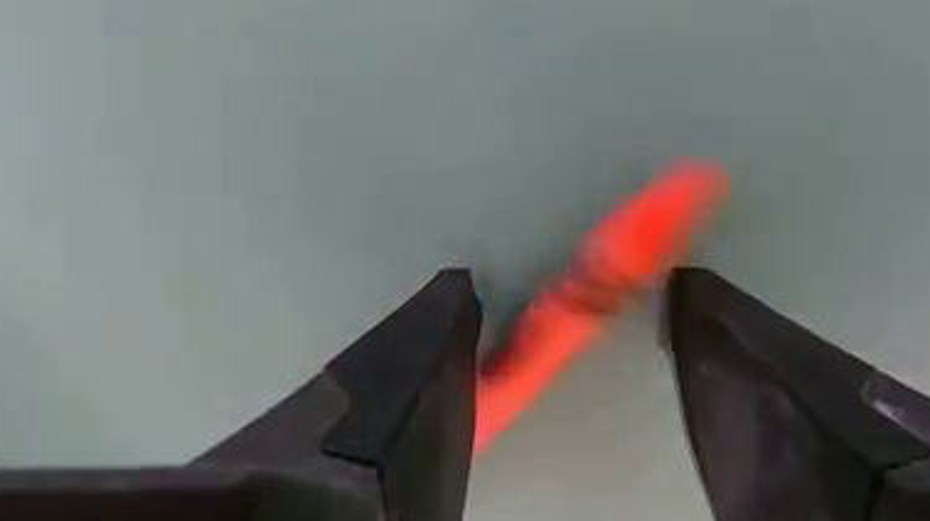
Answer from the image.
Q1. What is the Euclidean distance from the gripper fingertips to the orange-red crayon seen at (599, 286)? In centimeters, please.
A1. 0.7 centimeters.

